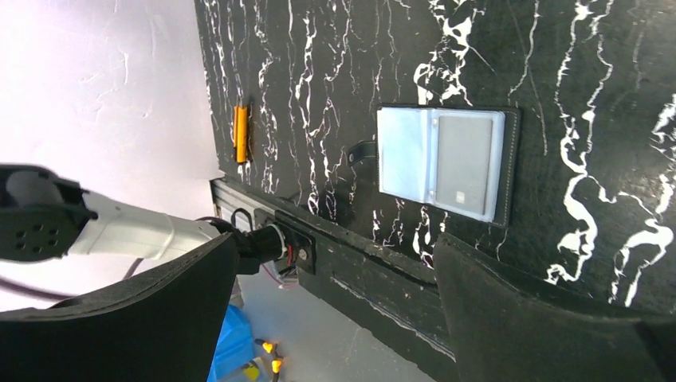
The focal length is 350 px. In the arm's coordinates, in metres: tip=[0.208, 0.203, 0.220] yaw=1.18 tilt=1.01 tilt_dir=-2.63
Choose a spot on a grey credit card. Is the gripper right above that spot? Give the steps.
Grey credit card: at (467, 163)
Where the gripper would land: (538, 166)
Gap right in the image ≈ -0.055 m
Gap up in the image ≈ -0.006 m
Image right, in the arm's axes = (cos(yaw), sin(yaw)) = (cos(1.18), sin(1.18)) = (0.381, 0.925)
Image up, in the arm's axes = (-sin(yaw), cos(yaw)) = (-0.925, 0.381)
Move = gap right × image right + gap up × image up = -0.055 × (0.381, 0.925) + (-0.006) × (-0.925, 0.381) = (-0.015, -0.053) m
Goal = tip + move = (0.208, 0.203) + (-0.015, -0.053) = (0.193, 0.150) m
Distance to move = √((-0.015)² + (-0.053)²) = 0.055 m
Lined up (within 0.02 m)? 0.055 ≥ 0.02, so no
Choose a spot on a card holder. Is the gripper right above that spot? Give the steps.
Card holder: at (510, 166)
Where the gripper would land: (538, 166)
Gap right in the image ≈ -0.019 m
Gap up in the image ≈ -0.003 m
Image right, in the arm's axes = (cos(yaw), sin(yaw)) = (cos(1.18), sin(1.18)) = (0.381, 0.925)
Image up, in the arm's axes = (-sin(yaw), cos(yaw)) = (-0.925, 0.381)
Move = gap right × image right + gap up × image up = -0.019 × (0.381, 0.925) + (-0.003) × (-0.925, 0.381) = (-0.004, -0.019) m
Goal = tip + move = (0.208, 0.203) + (-0.004, -0.019) = (0.204, 0.184) m
Distance to move = √((-0.004)² + (-0.019)²) = 0.019 m
Lined up (within 0.02 m)? 0.019 < 0.02, so yes
